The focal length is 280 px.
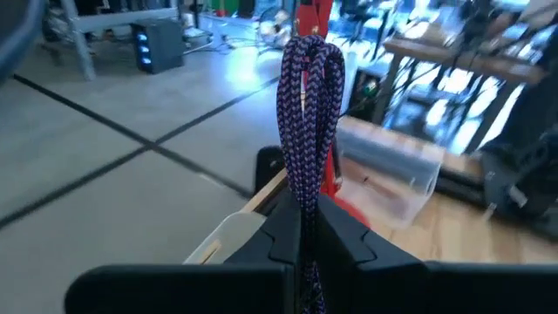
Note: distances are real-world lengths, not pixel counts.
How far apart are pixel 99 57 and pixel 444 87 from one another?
3845 millimetres

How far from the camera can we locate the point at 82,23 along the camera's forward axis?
2.565 metres

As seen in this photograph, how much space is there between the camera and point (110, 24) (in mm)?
2747

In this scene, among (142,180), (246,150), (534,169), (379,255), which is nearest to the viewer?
(379,255)

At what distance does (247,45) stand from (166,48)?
1.423 m

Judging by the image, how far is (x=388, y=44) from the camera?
1.577m

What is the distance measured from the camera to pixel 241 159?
6.407 ft

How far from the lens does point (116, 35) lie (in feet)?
10.739

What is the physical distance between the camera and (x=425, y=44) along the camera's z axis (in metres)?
1.591

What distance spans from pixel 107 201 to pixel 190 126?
88.4 cm

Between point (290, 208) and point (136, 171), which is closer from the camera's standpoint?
point (290, 208)

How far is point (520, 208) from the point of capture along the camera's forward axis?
47.1 centimetres

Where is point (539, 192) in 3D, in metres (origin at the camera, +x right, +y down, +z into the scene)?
(0.413, 0.052, 0.447)

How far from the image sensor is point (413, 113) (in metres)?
2.383

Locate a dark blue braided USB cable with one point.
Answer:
(307, 113)

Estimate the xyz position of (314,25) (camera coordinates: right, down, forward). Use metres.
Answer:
(0.038, -0.151, 0.318)

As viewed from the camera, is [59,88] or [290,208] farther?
[59,88]

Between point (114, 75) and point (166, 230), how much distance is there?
226.5cm
